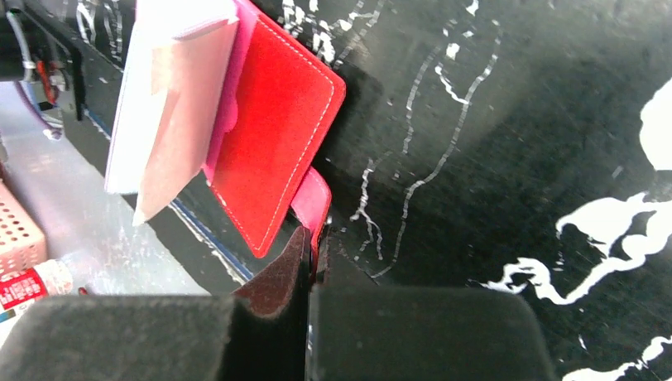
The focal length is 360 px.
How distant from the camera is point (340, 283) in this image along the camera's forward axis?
0.085m

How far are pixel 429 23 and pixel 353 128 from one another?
4.9cm

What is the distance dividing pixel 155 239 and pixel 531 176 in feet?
0.984

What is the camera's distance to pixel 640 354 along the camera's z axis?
0.356 feet

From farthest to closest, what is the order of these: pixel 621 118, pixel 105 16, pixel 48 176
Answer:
pixel 48 176, pixel 105 16, pixel 621 118

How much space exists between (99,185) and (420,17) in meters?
0.366

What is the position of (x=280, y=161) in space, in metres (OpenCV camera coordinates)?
(-0.025, -0.013, 0.163)

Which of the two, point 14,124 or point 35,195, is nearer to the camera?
point 14,124

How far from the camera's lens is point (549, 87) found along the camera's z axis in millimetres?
103

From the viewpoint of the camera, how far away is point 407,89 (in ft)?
0.428

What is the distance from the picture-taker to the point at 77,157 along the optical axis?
382 mm

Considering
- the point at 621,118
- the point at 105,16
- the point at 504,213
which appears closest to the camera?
the point at 621,118

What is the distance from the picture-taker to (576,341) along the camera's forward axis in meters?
0.119

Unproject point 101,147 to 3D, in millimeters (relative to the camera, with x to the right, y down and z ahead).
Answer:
(-216, -39, 329)

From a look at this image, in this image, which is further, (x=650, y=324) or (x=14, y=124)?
(x=14, y=124)

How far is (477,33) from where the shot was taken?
0.364 feet

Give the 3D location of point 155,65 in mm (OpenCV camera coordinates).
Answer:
(-64, -44, 126)

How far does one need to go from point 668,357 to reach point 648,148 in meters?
0.063

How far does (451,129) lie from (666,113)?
5.6 centimetres

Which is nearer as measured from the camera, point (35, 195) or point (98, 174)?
point (98, 174)

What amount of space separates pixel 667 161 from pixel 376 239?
0.330 feet

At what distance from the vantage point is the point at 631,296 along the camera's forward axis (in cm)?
10.5

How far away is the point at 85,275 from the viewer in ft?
1.705
